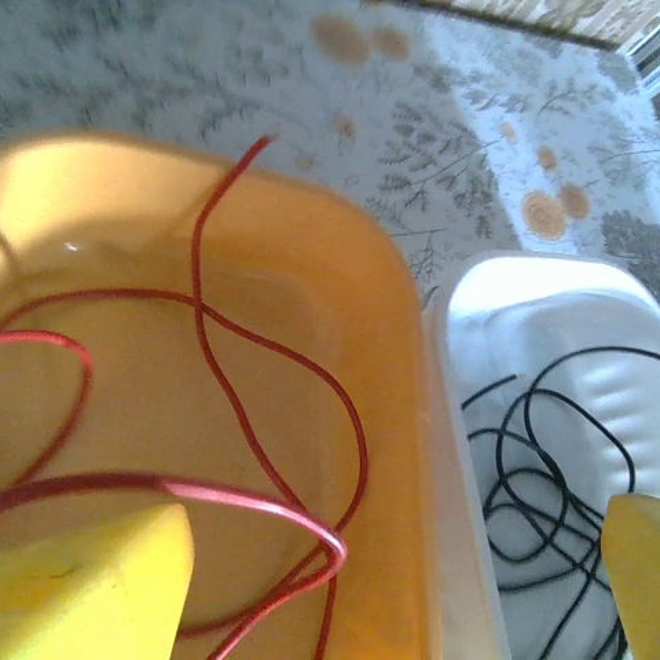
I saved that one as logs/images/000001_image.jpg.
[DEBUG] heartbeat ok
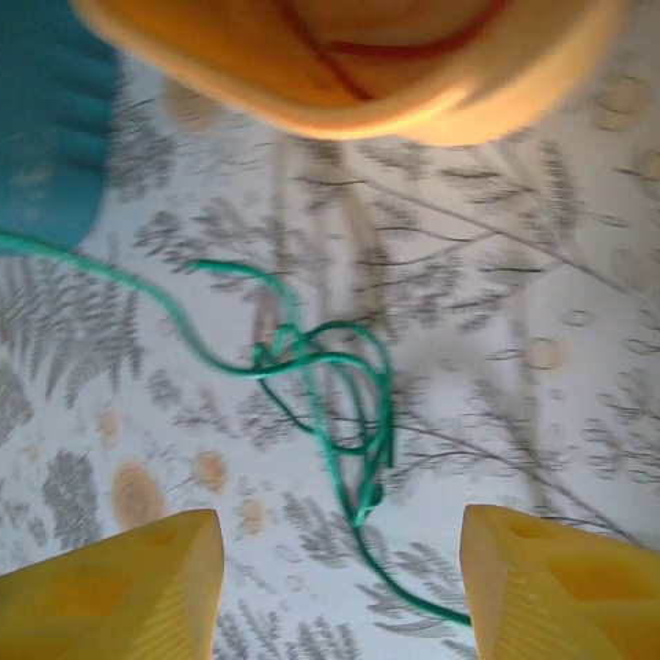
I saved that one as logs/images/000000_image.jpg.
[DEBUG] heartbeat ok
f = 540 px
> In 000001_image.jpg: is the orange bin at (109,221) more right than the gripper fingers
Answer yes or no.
no
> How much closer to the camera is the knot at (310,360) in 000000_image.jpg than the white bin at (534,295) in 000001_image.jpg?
11.4cm
